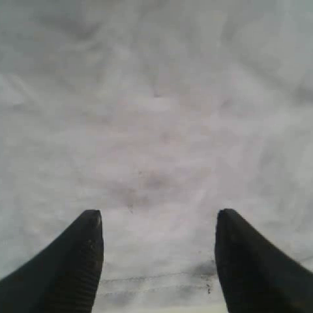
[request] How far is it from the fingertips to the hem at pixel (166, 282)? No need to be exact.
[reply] 7cm
